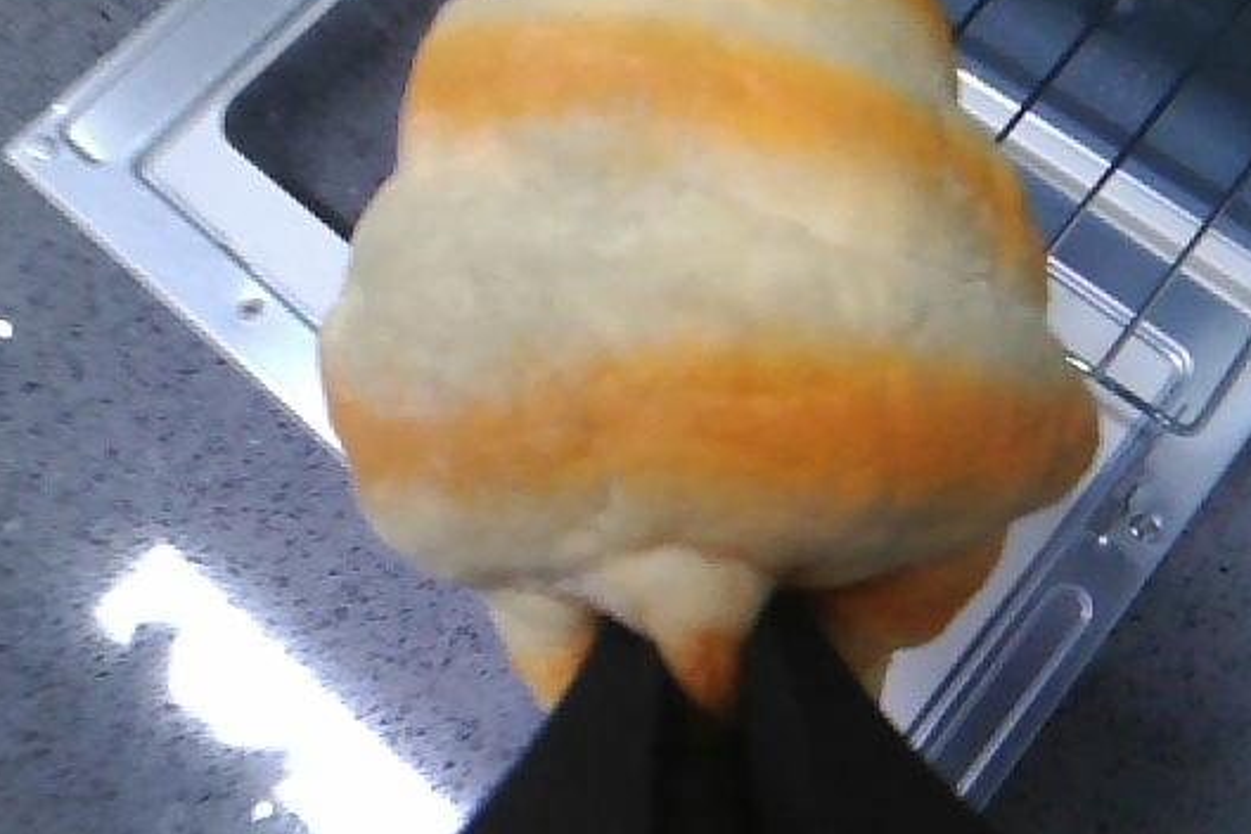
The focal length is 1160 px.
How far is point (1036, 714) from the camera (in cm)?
25.8
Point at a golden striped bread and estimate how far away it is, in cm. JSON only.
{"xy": [688, 339], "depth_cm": 9.2}
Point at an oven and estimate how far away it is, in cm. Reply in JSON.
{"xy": [1204, 3], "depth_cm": 33.3}
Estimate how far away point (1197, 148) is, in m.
0.308
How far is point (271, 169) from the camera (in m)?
0.320
